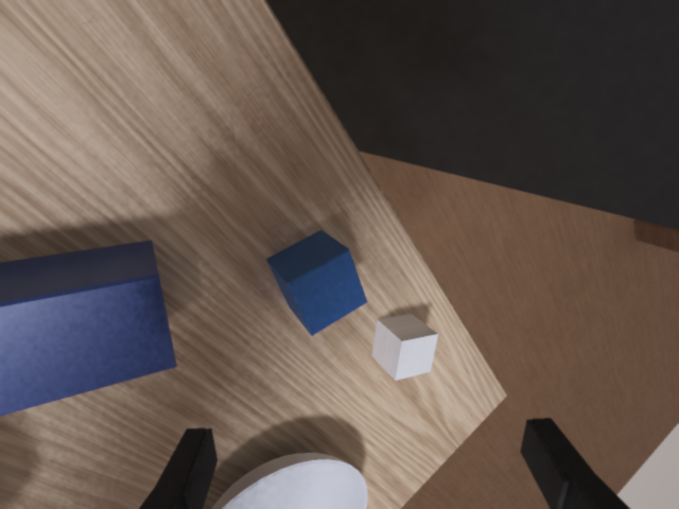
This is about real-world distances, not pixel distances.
How far are the spot at x=134, y=346 and the spot at x=63, y=92 from each other?
approx. 4.3 in
Relative to the camera, is the cube located at x=404, y=346 nearer than the block located at x=318, y=280?
nope
The spot at x=134, y=346 closer than the spot at x=508, y=121?
yep
Looking at this photo, what's the depth of the spot at x=63, y=92?
approx. 6.4 in
What's the depth of the spot at x=100, y=416 in this frame?
approx. 8.5 in
Find the depth of the spot at x=185, y=69.
approx. 7.1 in
